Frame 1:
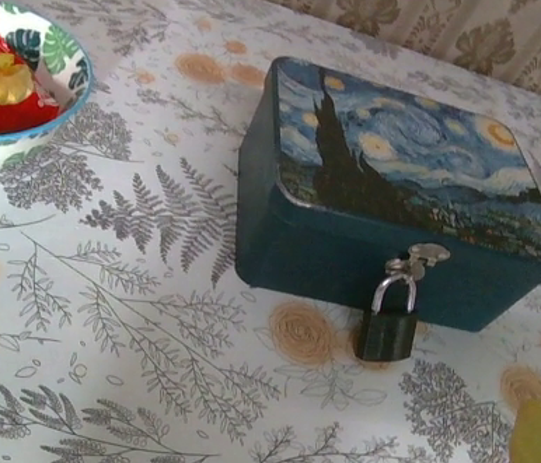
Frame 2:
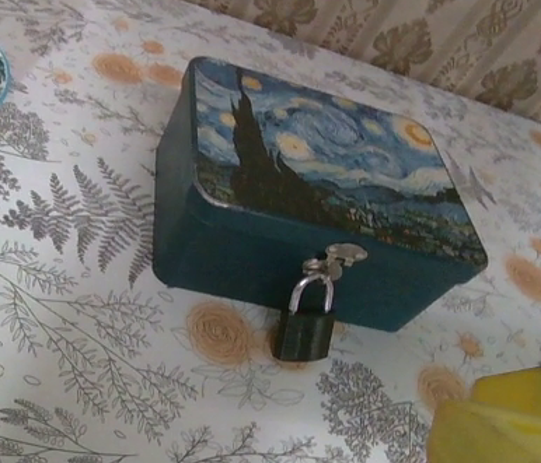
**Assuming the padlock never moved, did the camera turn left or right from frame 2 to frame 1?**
left

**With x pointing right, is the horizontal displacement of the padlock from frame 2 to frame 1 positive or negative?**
positive

